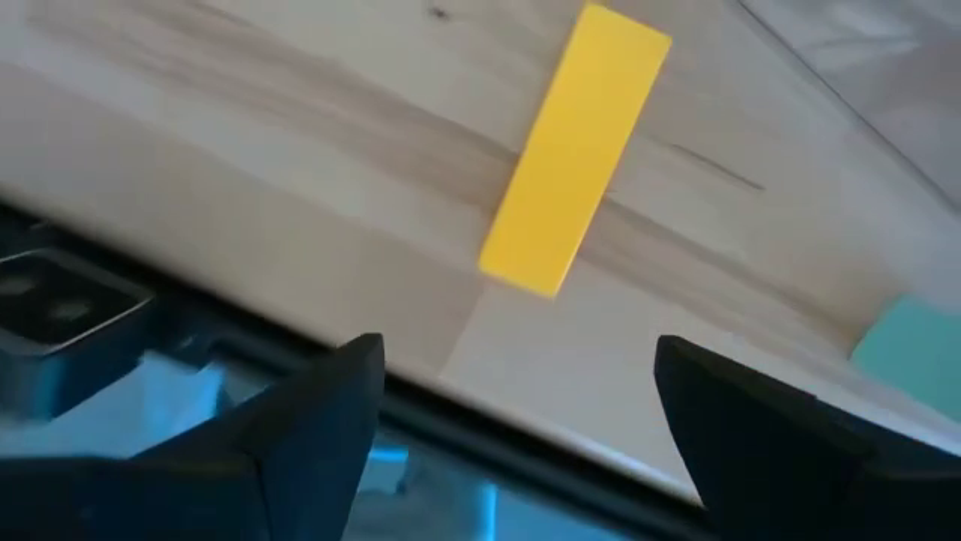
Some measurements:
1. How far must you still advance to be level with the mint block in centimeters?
6.0
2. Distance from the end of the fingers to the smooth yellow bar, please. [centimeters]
7.6
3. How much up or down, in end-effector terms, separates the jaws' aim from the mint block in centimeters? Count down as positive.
3.6
